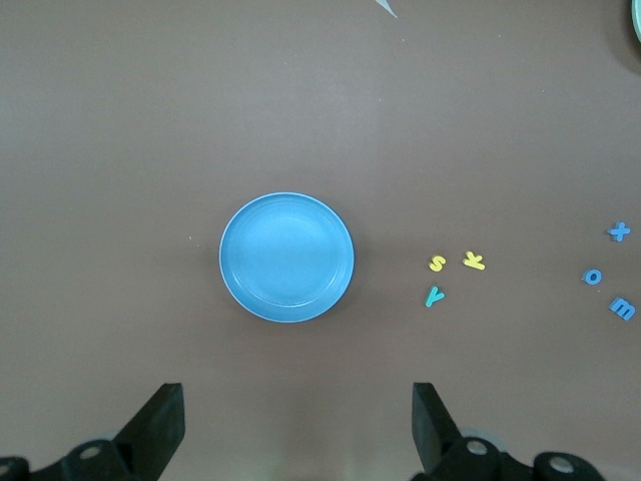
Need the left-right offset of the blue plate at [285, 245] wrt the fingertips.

From here, 47 mm left.

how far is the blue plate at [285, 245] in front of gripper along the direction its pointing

429 mm from the fingertips.

